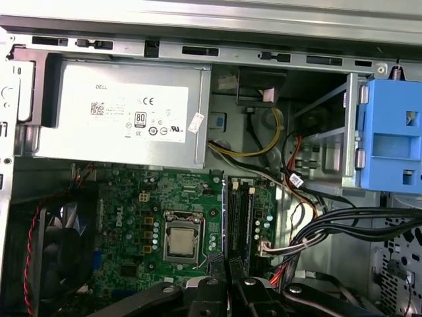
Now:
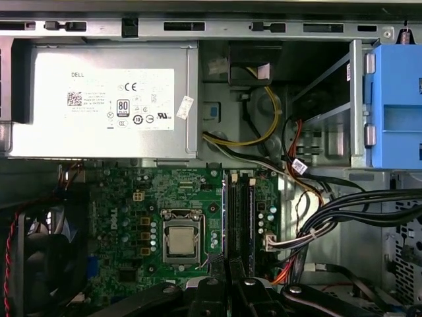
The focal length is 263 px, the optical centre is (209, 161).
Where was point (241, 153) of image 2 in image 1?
[243, 163]
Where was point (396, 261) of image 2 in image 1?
[382, 274]
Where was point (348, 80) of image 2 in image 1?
[344, 107]
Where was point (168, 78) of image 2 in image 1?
[182, 95]
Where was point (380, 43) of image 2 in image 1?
[374, 78]
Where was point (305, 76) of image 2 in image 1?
[307, 96]
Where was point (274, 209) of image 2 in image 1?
[271, 217]
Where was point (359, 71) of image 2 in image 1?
[354, 101]
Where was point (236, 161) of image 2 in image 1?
[238, 170]
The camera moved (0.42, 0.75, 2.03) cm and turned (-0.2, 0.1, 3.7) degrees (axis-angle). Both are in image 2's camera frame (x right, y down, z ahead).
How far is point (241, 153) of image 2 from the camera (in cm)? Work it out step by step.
Same point in image 1: (243, 163)
Lens distortion: small
With the camera's turn undone = (243, 163) rotated by (0.2, -0.1, -3.7) degrees = (243, 160)
Shift in y = 160 − 153 = 7 px, too small to triangulate
Estimated depth ≈ 32.0 cm
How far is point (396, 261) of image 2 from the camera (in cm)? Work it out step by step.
Same point in image 1: (382, 274)
Lens distortion: small
With the camera's turn undone = (382, 274) rotated by (0.2, -0.1, -3.7) degrees = (388, 261)
Shift in x = 388 − 396 = -8 px, too small to triangulate
Estimated depth ≈ 32.0 cm
